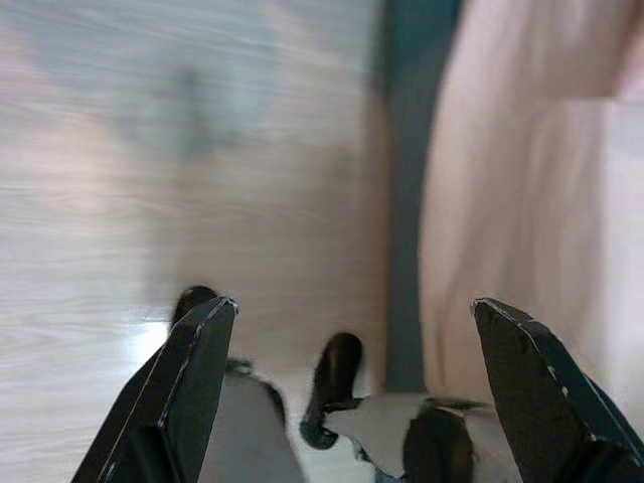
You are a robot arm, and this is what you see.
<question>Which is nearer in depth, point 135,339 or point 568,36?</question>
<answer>Point 568,36 is closer to the camera.</answer>
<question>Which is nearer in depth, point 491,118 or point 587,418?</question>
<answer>Point 587,418 is closer to the camera.</answer>
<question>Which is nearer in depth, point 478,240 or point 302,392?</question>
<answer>Point 478,240 is closer to the camera.</answer>
